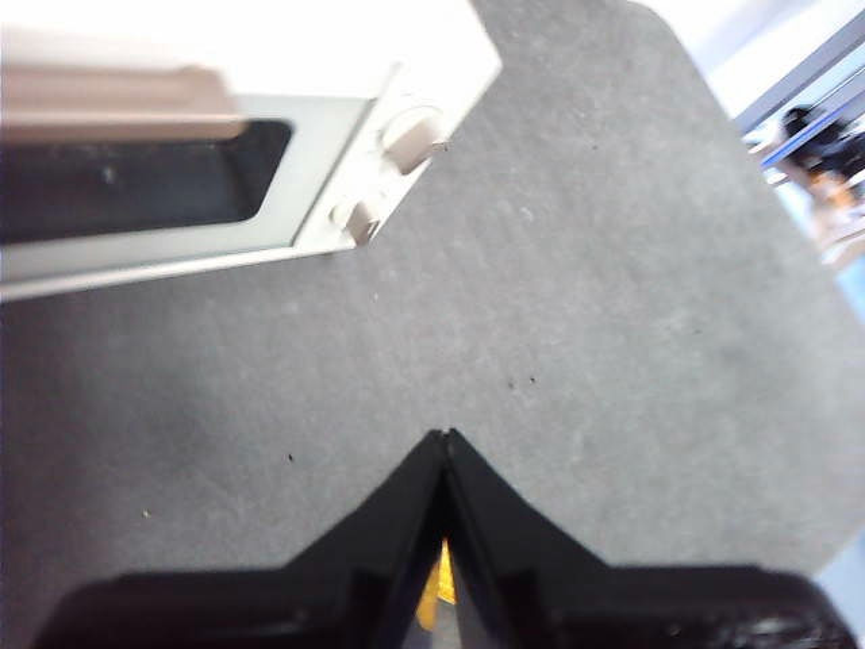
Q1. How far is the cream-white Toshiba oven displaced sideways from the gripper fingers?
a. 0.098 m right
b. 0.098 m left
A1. b

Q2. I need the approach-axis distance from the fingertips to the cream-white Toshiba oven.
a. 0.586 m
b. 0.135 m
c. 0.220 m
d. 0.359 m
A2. b

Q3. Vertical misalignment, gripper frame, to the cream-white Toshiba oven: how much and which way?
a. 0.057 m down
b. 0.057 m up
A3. b

